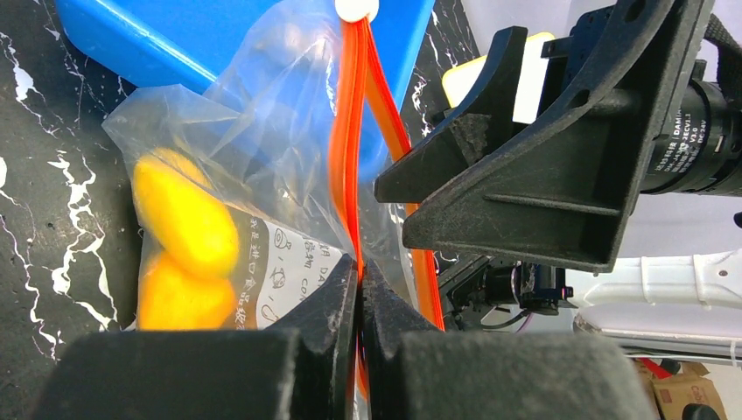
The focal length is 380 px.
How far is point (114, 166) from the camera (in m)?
0.33
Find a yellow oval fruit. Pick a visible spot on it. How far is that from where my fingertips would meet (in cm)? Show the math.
Where the fingertips would meet: pixel (359, 261), depth ≈ 14.9 cm
Yellow oval fruit: pixel (186, 218), depth ≈ 27.3 cm
Ahead = object depth - fingertip depth = 27.3 - 14.9 = 12.4 cm
Right of the fingertips ≈ -12.7 cm
Down from the fingertips ≈ -1.5 cm
Total distance = √(ahead² + right² + down²) = √(12.4² + (-12.7)² + (-1.5)²) = 17.8 cm
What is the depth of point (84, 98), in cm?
32.3
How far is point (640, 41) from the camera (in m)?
0.12
